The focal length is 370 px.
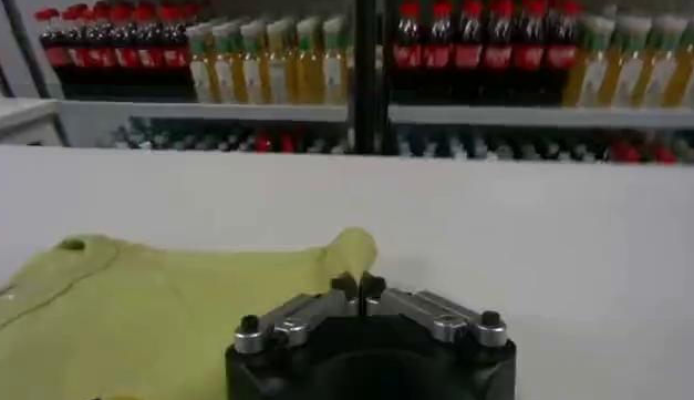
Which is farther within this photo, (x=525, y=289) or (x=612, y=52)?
(x=612, y=52)

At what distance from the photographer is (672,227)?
1.062 feet

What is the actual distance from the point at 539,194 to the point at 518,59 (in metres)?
0.605

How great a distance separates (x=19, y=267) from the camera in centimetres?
28.9

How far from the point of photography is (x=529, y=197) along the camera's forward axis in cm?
37.5

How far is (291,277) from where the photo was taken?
25.4cm

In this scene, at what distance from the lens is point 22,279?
10.76 inches

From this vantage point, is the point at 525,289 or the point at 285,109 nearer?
the point at 525,289

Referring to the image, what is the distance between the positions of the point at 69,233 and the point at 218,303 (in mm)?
195

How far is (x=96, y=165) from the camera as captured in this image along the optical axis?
46.5 centimetres

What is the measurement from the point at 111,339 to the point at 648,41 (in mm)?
1106

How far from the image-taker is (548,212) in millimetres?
350

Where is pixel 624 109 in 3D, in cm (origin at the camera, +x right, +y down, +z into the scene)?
(65.5, -21.4, 85.4)

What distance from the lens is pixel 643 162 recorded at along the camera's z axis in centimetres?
91.4

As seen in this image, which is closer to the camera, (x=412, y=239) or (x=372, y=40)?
(x=412, y=239)

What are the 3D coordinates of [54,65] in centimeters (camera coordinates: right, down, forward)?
(-81.8, -37.4, 102.9)

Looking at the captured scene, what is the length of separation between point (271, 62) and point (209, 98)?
0.205m
